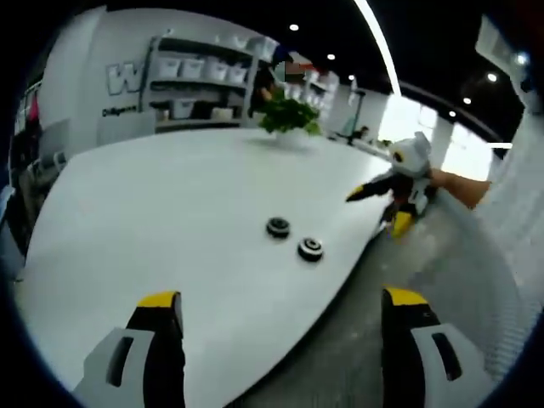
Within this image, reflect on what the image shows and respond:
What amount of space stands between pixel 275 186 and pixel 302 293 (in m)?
0.328

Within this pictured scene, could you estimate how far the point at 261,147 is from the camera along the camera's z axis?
883mm

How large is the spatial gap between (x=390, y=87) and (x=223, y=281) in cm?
573.2

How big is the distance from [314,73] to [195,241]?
4024 millimetres

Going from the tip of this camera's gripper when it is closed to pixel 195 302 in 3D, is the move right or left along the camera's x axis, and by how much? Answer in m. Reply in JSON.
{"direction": "left", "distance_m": 0.105}

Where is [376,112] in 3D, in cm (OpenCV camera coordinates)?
(278.0, -269.0, 399.4)

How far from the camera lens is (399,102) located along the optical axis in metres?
3.461

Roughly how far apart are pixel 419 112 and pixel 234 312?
18.235ft

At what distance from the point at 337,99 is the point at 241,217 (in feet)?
17.819

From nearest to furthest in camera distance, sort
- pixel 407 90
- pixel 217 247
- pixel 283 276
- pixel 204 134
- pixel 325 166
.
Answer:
pixel 283 276
pixel 217 247
pixel 325 166
pixel 204 134
pixel 407 90

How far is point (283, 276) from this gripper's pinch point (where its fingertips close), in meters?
0.135

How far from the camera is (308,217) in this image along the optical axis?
1.279 feet

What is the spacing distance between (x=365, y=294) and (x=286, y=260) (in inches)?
5.44

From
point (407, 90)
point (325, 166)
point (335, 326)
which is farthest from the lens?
point (407, 90)

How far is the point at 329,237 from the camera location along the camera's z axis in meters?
0.339

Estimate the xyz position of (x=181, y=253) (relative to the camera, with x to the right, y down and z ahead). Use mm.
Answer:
(-147, 69, 241)

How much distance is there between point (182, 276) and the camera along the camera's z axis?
0.208 meters

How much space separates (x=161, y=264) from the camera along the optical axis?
0.699 ft

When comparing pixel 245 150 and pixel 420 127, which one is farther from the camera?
pixel 420 127

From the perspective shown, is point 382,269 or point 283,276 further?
point 382,269

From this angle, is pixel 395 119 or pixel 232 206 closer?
pixel 232 206

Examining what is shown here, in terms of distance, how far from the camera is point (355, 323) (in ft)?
0.609

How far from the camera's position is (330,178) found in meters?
0.635

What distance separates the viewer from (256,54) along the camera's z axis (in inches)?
72.21

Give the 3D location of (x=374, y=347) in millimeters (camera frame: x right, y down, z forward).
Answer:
(120, 173, 150)

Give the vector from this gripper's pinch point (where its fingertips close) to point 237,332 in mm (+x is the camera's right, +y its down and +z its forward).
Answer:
(-48, 80, 47)

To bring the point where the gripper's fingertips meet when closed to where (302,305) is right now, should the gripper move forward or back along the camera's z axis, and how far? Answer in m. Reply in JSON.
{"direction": "forward", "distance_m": 0.092}
